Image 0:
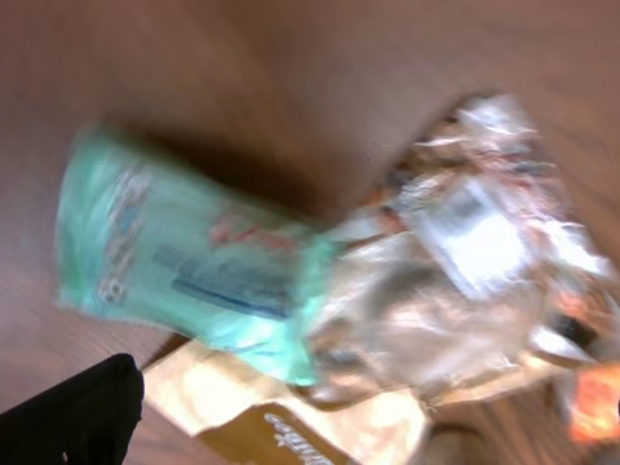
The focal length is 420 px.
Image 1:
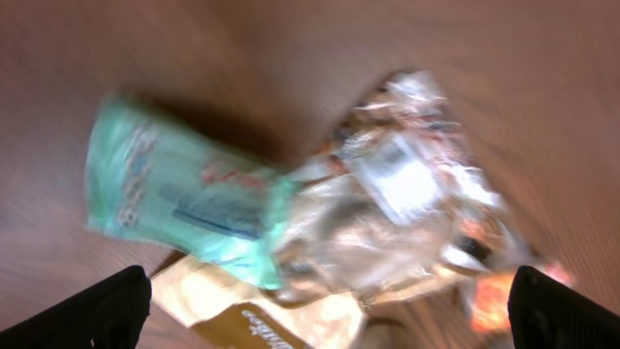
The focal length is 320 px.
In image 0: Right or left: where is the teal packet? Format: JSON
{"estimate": "left"}
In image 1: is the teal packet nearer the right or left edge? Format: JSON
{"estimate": "left"}
